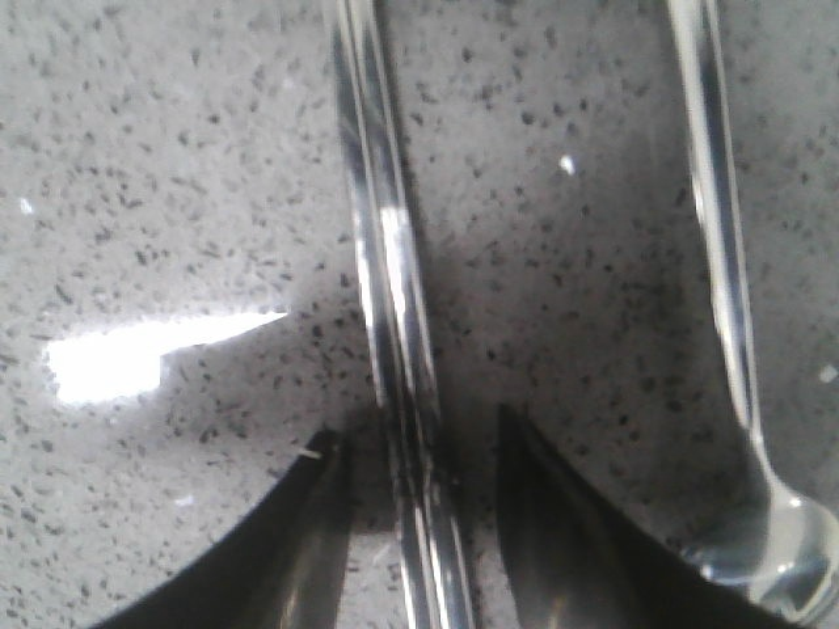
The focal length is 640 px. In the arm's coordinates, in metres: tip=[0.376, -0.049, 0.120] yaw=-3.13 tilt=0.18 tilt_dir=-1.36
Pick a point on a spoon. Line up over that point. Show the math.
Spoon: at (774, 549)
Where the gripper would land: (433, 460)
Gap right in the image ≈ 0.066 m
Gap up in the image ≈ -0.021 m
Image right, in the arm's axes = (cos(yaw), sin(yaw)) = (cos(-3.13), sin(-3.13)) = (-1.000, -0.012)
Image up, in the arm's axes = (-sin(yaw), cos(yaw)) = (0.012, -1.000)
Move = gap right × image right + gap up × image up = 0.066 × (-1.000, -0.012) + (-0.021) × (0.012, -1.000) = (-0.066, 0.020) m
New position = tip + move = (0.376, -0.049) + (-0.066, 0.020) = (0.310, -0.029) m
Length of the move = √((-0.066)² + 0.020²) = 0.069 m
Lined up to begin with (within 0.02 m)? 0.069 ≥ 0.02, so no
